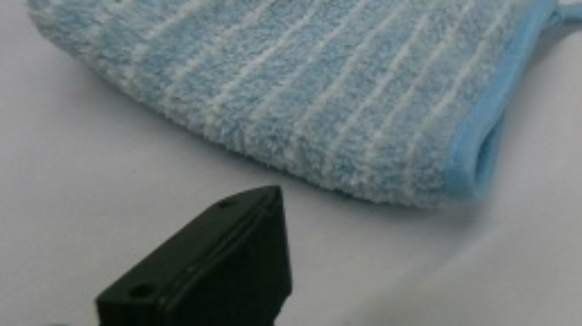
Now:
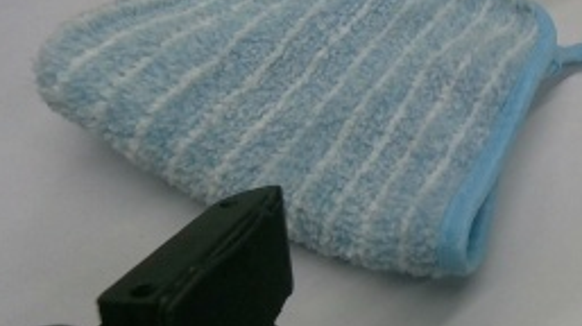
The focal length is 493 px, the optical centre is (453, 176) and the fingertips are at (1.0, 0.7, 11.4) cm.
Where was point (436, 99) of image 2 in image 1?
[440, 40]
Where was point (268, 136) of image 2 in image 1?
[268, 70]
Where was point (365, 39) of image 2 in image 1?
out of view
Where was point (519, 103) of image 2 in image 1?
[524, 42]
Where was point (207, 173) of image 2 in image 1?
[205, 102]
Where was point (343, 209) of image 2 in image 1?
[346, 138]
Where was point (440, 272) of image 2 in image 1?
[447, 201]
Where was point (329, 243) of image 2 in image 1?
[332, 172]
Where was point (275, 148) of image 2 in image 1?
[275, 80]
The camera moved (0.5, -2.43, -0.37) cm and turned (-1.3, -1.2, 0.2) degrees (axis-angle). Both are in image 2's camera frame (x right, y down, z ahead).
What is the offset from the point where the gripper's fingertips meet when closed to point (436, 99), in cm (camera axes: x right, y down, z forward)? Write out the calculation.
In image 1: (440, 40)
Lens distortion: small
Corrected for the turn = (440, 40) rotated by (1.3, 1.2, -0.2) degrees = (450, 28)
Disparity in y = 28 - 99 = -71 px
Pixels from centre = 28 - 176 = -148 px
Depth = (focal length * move down - pixels from centre * move ahead) / disparity = (493 * (-2.43) - (-148) * (-0.37)) / (-71) = (-1197.99 - 54.76) / (-71) = -1252.75 / (-71) = 17.6 cm
Right of the camera = (x - centre x) * depth / focal length = (436 - 453) * 17.6 / 493 = -0.6 cm
Down from the camera = (y - centre y) * depth / focal length = (99 - 176) * 17.6 / 493 = -2.7 cm
Offset = (right, down, depth) - fingertips = (-0.6, -2.7, 17.6) - (1.0, 0.7, 11.4) = (-1.6, -3.4, 6.2) cm
Between the fingers? no
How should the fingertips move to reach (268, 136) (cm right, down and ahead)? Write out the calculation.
In image 1: (268, 70)
Lens distortion: small
Corrected for the turn = (268, 70) rotated by (1.3, 1.2, -0.2) degrees = (278, 60)
Disparity in y = 60 - 136 = -76 px
Pixels from centre = 60 - 176 = -116 px
Depth = (focal length * move down - pixels from centre * move ahead) / disparity = (493 * (-2.43) - (-116) * (-0.37)) / (-76) = (-1197.99 - 42.92) / (-76) = -1240.91 / (-76) = 16.3 cm
Right of the camera = (x - centre x) * depth / focal length = (268 - 453) * 16.3 / 493 = -6.1 cm
Down from the camera = (y - centre y) * depth / focal length = (136 - 176) * 16.3 / 493 = -1.3 cm
Offset = (right, down, depth) - fingertips = (-6.1, -1.3, 16.3) - (1.0, 0.7, 11.4) = (-7.1, -2.0, 4.9) cm
Between the fingers? no
